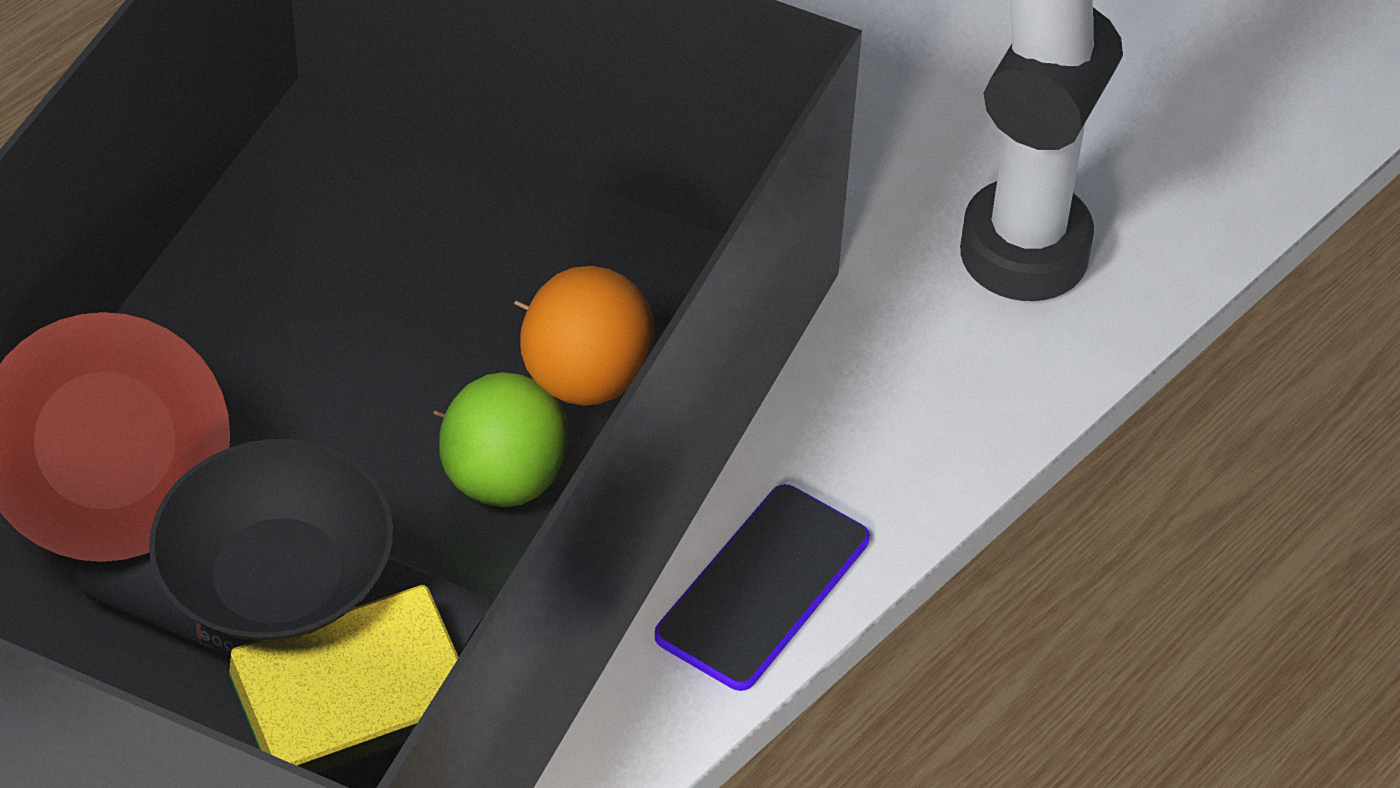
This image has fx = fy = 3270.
### Need depth of the sponge at [345, 683] from the camera.
~1.76 metres

### What depth would a depth sensor at the camera report for the bowl at [271, 539]?
~1.81 metres

### How far back from the lens is the phone at [762, 587]?
~1.94 metres

### Which is nearer to us in this shot, the surface at [434, 275] or the surface at [216, 613]?
the surface at [216, 613]

